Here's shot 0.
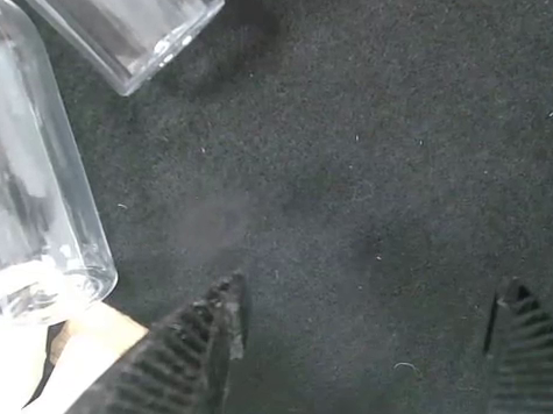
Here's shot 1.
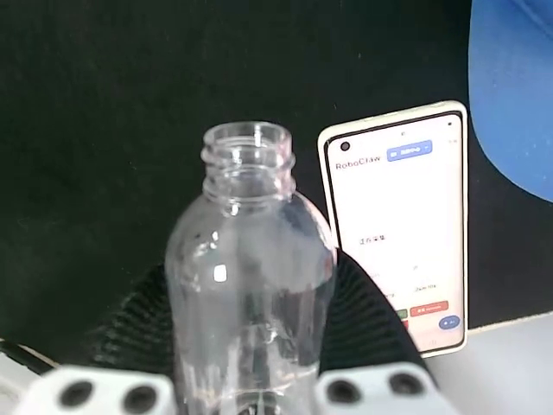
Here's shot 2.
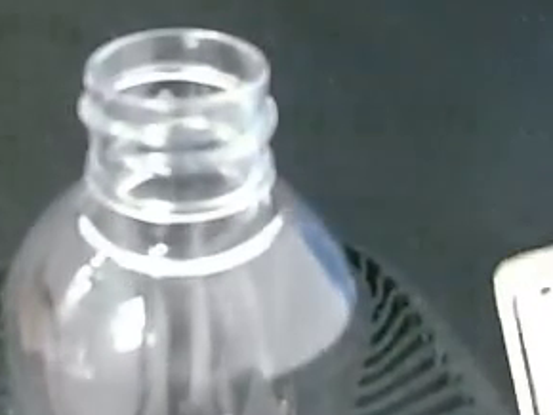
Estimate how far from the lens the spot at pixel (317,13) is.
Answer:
It's 25.4 cm away.
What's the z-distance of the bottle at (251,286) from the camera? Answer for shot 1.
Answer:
Looks like 10.1 cm.
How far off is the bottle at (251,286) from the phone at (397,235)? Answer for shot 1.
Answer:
Roughly 14.6 cm in a straight line.
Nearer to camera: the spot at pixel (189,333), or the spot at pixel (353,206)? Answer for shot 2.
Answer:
That's the spot at pixel (189,333).
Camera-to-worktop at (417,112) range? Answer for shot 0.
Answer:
The depth is 18.9 cm.
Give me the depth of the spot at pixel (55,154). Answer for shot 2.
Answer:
Roughly 23.6 cm.
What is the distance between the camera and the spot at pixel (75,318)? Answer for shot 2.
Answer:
10.7 cm, roughly.
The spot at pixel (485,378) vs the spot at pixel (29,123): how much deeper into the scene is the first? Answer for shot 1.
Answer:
8.7 cm behind.
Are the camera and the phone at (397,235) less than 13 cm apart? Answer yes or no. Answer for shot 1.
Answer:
no
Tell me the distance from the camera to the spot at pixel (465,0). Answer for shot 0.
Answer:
Roughly 17.8 cm from the viewpoint.
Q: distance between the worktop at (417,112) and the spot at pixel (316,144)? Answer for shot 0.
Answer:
It's about 3.8 cm.
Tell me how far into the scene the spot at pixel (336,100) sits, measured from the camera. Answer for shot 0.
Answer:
That's 18.5 cm.
